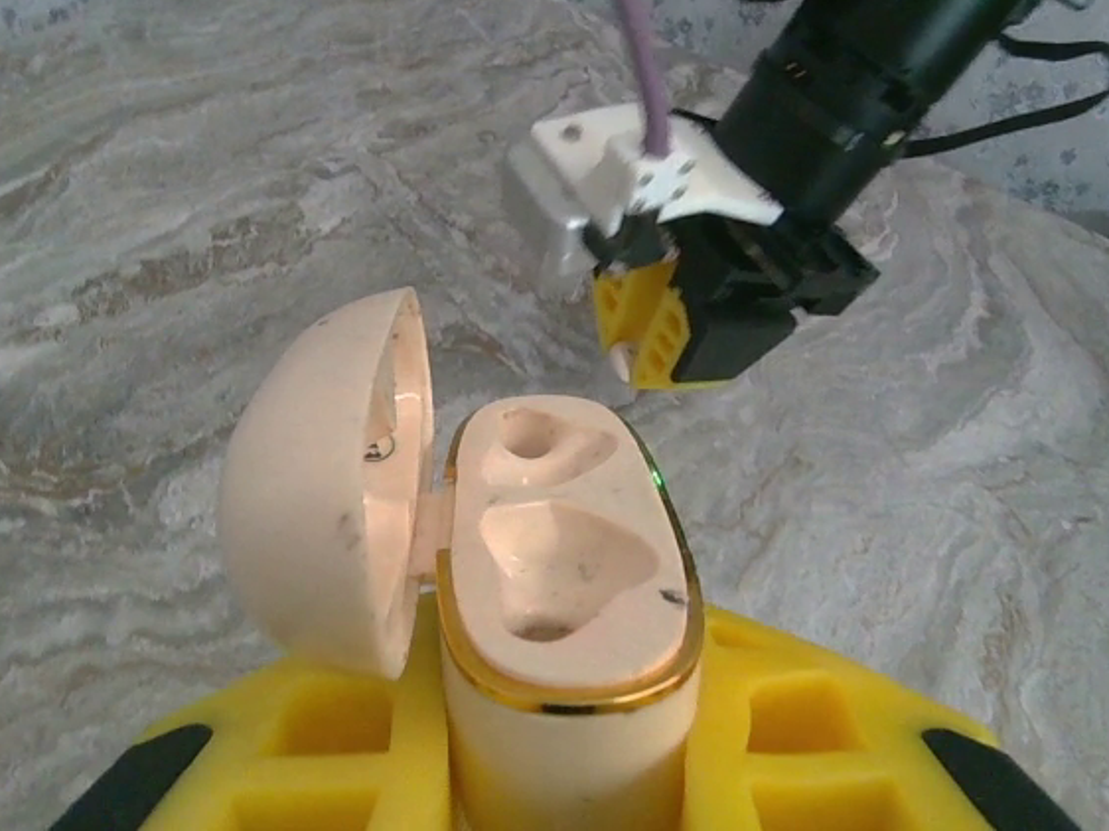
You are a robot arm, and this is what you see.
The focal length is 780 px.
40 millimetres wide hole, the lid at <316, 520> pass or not yes
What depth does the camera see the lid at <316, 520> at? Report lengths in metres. It's about 0.060 metres away.
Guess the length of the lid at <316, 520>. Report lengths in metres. I'd say 0.033 metres.
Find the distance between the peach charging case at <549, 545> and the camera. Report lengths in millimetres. 70 millimetres from the camera.
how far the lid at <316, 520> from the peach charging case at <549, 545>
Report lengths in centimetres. Estimated: 2.1 centimetres.
